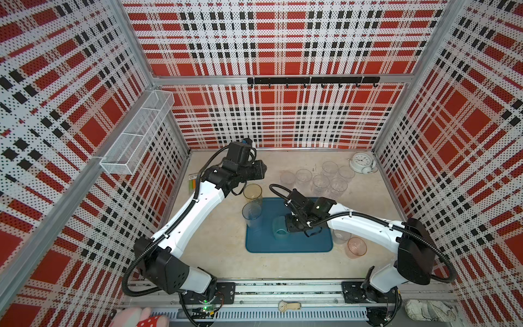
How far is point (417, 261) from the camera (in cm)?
41.6
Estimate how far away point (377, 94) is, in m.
0.998
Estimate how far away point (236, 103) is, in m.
1.039
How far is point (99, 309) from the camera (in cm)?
64.4
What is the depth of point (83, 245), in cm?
59.5
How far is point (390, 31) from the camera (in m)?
0.784
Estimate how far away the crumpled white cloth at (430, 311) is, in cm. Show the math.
Opposite edges: (404, 311), (455, 311)
Physical span ≈ 16.8 cm
Span in the image = 455 − 404 = 51 px
Focal length ≈ 200 px
Depth = focal length × physical span ÷ span in the image = 200 × 16.8 ÷ 51 = 65.9 cm
